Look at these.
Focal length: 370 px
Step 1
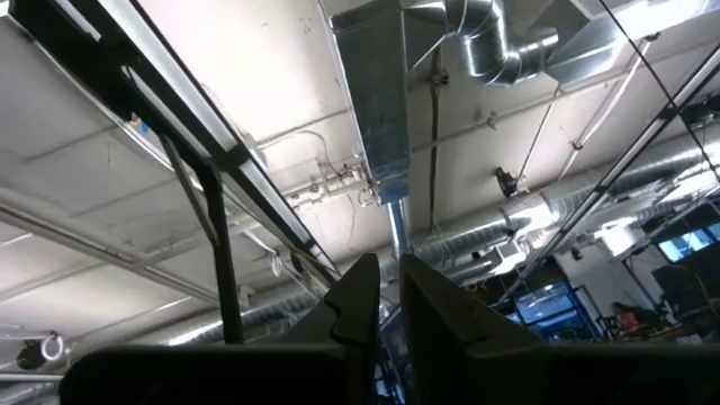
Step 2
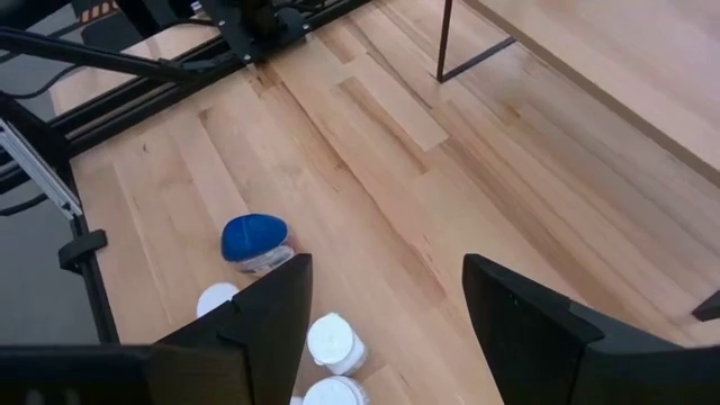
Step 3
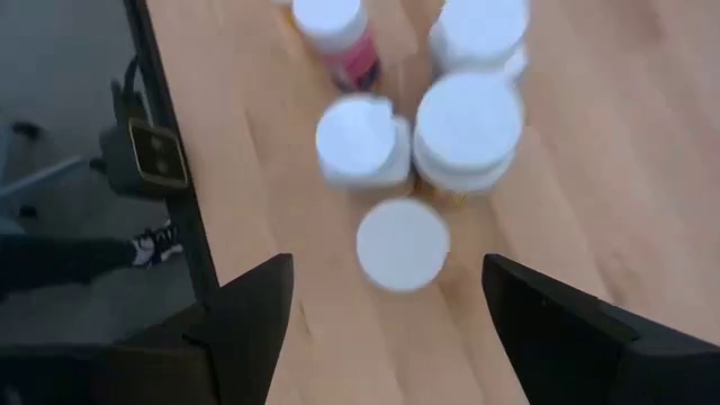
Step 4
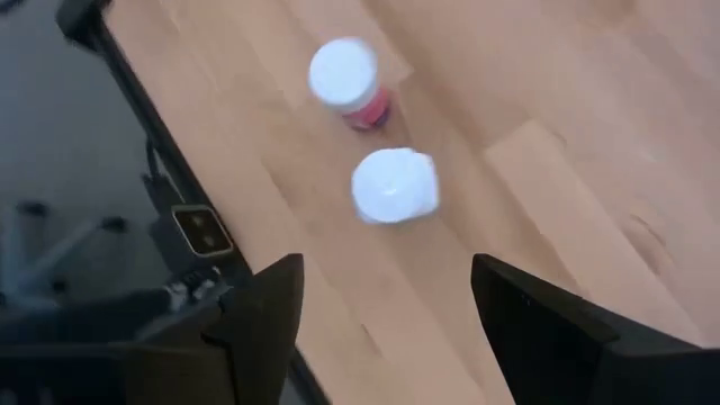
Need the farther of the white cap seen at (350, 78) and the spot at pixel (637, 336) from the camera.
the white cap seen at (350, 78)
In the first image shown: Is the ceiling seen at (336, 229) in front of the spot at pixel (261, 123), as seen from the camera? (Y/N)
N
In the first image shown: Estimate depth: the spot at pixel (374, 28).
1.54 meters
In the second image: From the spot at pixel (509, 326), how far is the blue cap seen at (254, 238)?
0.30 meters
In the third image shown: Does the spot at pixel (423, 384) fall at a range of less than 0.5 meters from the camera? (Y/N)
Y
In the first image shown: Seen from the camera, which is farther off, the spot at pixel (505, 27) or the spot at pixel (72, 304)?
the spot at pixel (72, 304)
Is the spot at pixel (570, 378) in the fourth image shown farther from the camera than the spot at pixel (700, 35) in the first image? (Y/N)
N
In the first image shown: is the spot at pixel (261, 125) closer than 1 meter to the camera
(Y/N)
N
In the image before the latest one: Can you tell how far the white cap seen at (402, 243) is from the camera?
0.18 meters
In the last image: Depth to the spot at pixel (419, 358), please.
0.27 meters
